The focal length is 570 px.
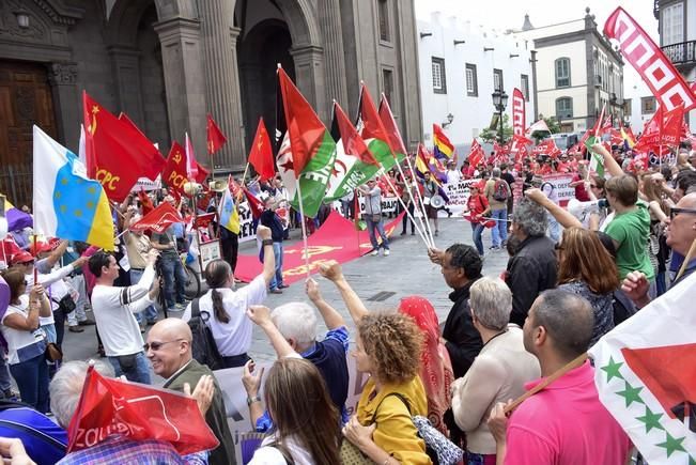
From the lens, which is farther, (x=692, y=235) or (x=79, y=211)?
(x=79, y=211)

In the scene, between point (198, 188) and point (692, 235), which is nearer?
point (692, 235)

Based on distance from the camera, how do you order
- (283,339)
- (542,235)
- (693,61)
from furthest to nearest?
1. (693,61)
2. (542,235)
3. (283,339)

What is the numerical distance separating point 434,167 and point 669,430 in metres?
15.1

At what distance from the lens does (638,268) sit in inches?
177

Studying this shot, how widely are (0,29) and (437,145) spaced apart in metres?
12.4

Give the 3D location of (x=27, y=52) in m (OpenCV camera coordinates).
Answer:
(-8.77, -4.91, 15.52)

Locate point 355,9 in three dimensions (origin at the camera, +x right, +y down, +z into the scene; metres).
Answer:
(0.29, -8.69, 22.09)

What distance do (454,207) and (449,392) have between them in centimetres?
1299

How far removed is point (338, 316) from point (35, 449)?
1.81 m

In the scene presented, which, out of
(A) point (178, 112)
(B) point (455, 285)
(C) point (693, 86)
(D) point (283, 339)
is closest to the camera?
(D) point (283, 339)

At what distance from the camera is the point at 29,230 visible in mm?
8469

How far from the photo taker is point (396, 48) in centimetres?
2564

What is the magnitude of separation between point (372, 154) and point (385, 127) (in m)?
0.69

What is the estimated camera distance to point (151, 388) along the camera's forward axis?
85.3 inches

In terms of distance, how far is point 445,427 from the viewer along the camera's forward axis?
2973 millimetres

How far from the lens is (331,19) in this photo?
2106cm

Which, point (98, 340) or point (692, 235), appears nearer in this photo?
point (692, 235)

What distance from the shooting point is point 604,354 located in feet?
6.11

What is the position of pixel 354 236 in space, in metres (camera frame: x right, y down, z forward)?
(0.17, 0.11, 15.07)

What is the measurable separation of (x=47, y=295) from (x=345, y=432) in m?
4.88

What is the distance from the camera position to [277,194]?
1611cm

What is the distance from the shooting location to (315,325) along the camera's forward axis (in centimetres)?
317
